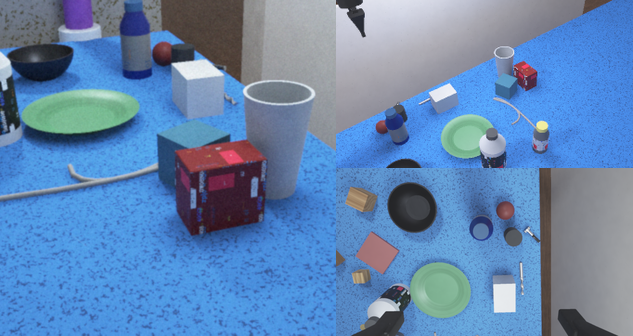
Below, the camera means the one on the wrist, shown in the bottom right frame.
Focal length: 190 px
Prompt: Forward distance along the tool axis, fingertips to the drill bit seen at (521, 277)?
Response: 37.5 centimeters.

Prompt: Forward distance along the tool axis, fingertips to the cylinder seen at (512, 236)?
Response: 33.8 centimeters.

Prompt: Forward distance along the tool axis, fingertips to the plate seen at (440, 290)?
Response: 38.5 centimeters.

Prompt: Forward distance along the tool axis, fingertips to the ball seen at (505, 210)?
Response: 34.6 centimeters.

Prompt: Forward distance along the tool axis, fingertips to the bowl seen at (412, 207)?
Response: 39.0 centimeters.

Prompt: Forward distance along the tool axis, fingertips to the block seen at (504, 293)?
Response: 32.8 centimeters.

